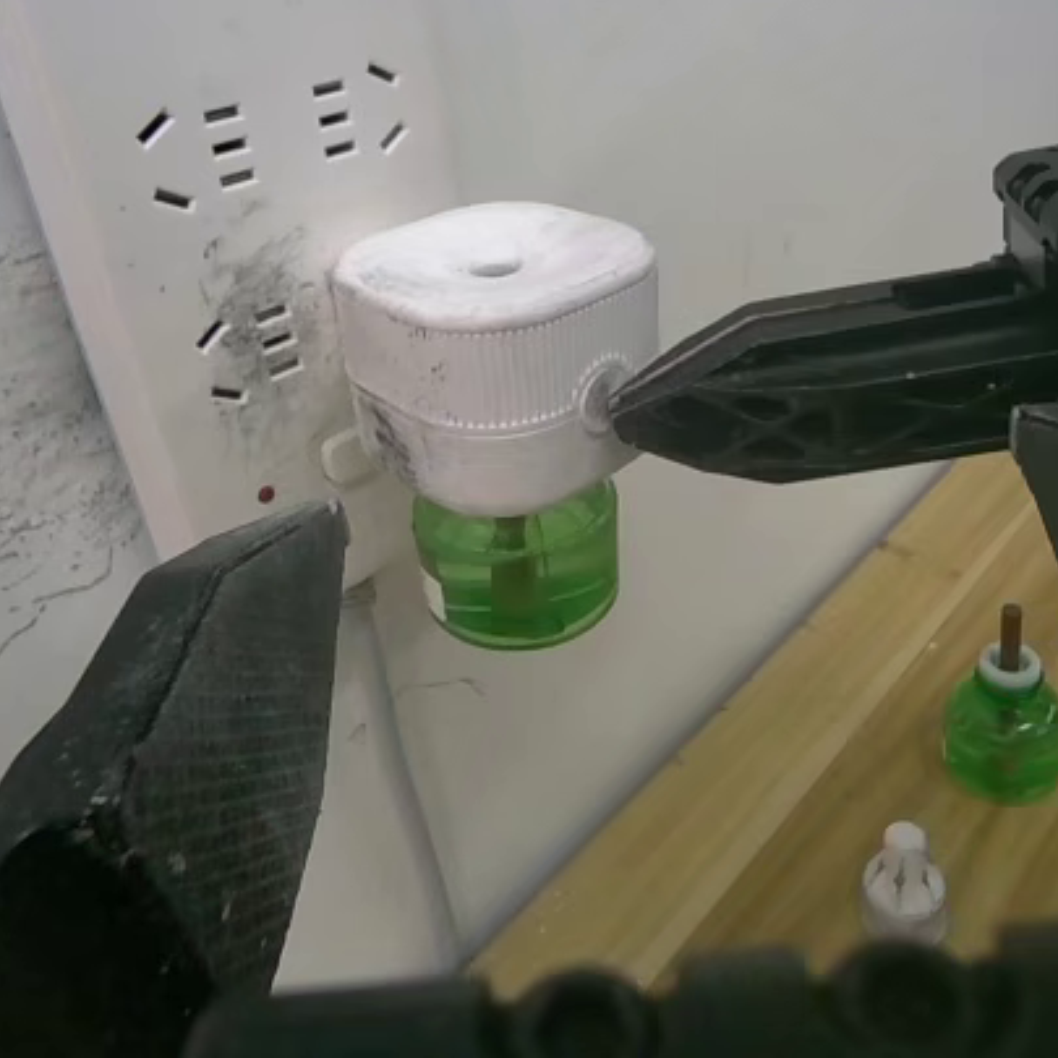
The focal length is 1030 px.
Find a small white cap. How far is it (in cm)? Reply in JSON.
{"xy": [902, 876], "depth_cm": 33.8}
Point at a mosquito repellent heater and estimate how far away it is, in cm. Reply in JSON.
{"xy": [495, 322], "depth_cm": 16.4}
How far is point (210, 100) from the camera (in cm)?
18.0
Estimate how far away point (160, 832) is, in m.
0.06
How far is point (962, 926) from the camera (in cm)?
33.2
